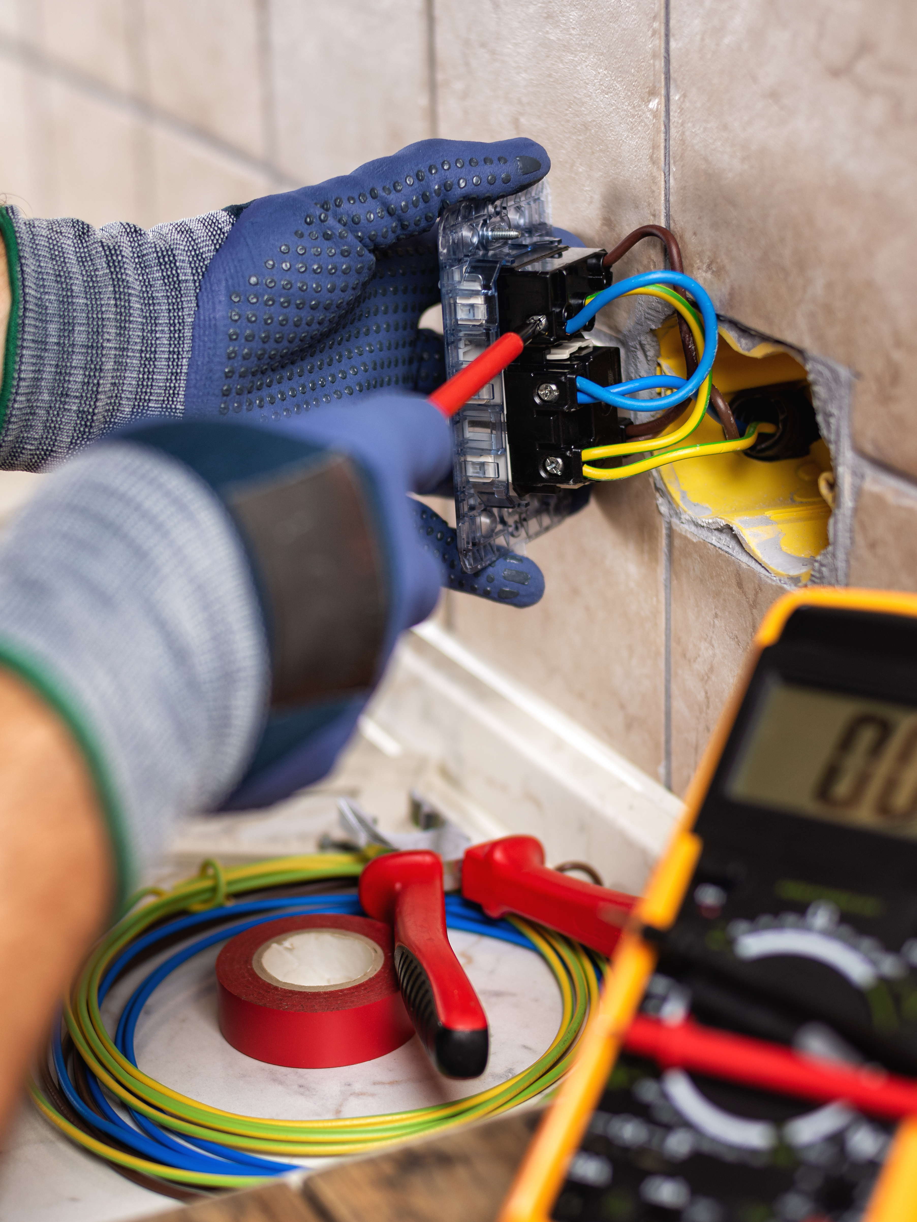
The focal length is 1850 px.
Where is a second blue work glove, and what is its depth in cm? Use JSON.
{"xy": [321, 560], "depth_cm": 44.8}
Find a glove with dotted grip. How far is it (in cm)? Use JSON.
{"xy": [339, 282], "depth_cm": 62.1}
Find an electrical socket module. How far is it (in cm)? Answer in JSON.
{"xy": [534, 386], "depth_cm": 60.9}
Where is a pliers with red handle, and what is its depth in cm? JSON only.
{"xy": [499, 897], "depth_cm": 64.6}
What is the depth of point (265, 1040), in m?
0.595
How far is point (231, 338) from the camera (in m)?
0.619
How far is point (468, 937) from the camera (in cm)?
66.3
